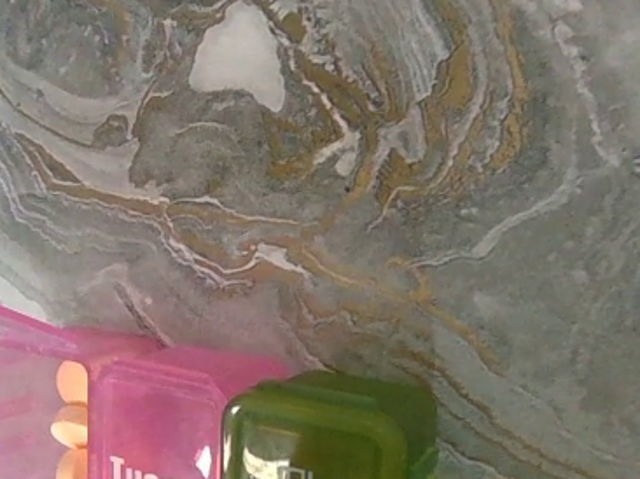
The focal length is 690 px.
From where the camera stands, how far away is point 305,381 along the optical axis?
0.366 ft

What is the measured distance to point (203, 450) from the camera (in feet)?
0.36

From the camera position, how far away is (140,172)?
14.0 cm

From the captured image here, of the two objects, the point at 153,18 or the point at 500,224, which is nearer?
the point at 500,224

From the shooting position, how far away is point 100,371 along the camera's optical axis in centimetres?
12.0

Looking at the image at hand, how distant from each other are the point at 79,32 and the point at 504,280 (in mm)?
101

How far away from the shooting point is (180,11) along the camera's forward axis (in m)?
0.13

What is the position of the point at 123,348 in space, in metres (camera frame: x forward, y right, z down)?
(0.134, -0.038, 0.021)

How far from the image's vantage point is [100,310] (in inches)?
5.80

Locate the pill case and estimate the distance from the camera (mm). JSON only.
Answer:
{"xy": [214, 443], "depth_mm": 108}

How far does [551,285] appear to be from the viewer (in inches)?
4.06

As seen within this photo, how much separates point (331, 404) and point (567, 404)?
37 millimetres

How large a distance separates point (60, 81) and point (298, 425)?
9.5 centimetres

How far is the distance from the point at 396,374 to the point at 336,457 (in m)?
0.03

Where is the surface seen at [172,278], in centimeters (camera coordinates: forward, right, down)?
(13.8, -2.9, 0.8)

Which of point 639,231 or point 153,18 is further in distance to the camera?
point 153,18

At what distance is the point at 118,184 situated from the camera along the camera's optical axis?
0.468ft
